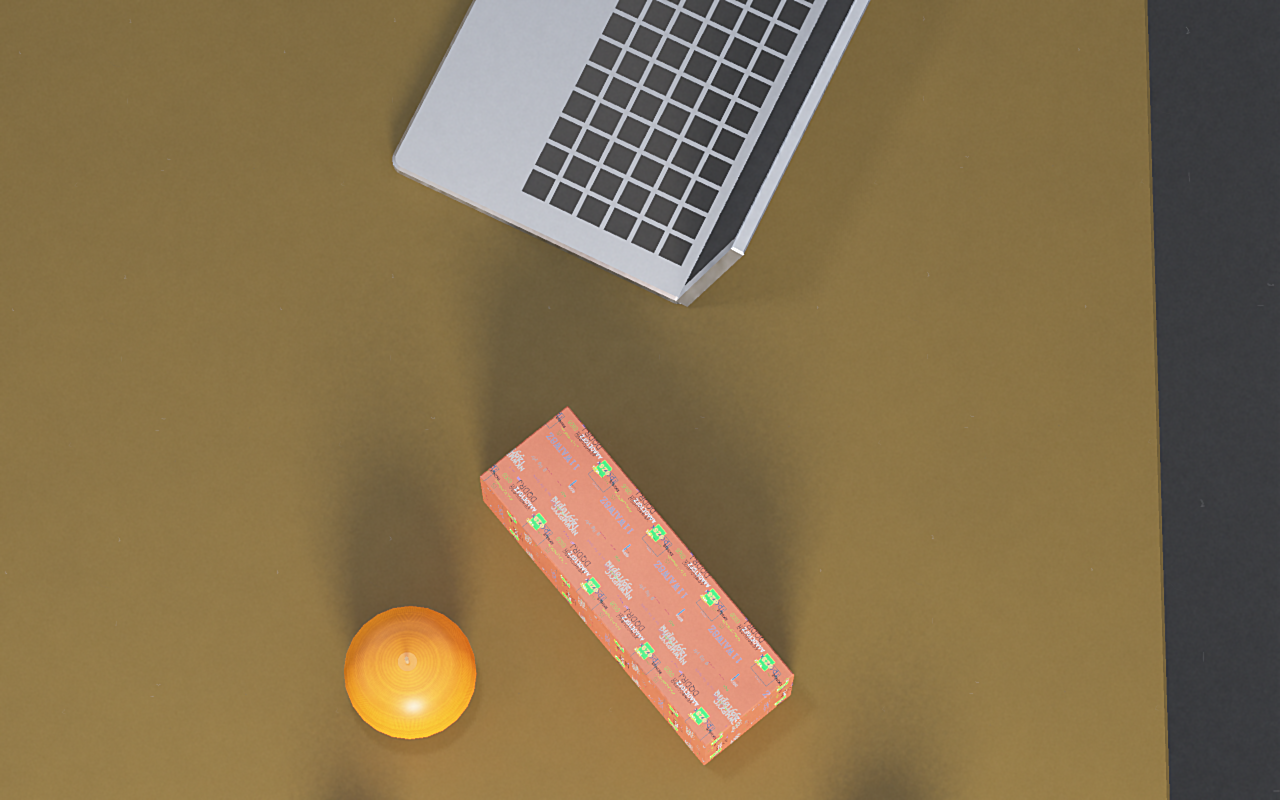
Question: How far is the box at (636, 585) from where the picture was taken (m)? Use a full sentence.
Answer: Looking through the camera, the box at (636, 585) is about 2.94m away.

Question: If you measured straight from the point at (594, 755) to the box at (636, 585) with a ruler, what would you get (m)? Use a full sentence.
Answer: The box at (636, 585) lies at a distance from the point at (594, 755) of about 0.12m.

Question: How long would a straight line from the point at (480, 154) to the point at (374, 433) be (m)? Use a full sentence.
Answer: Measured in 3D, the distance from the point at (480, 154) to the point at (374, 433) is 0.19m.

